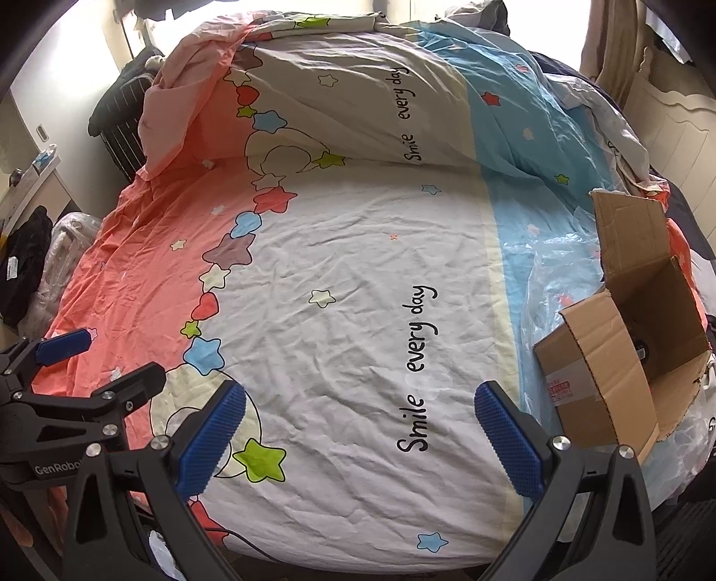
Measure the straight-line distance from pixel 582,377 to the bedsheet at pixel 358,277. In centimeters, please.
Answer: 30.9 cm
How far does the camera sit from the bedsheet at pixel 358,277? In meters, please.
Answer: 0.371 m
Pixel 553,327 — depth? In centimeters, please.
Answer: 32.3 cm
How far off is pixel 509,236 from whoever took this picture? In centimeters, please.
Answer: 40.0 cm
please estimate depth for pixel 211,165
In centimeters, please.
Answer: 50.7 cm
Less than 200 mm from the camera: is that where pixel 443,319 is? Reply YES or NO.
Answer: NO
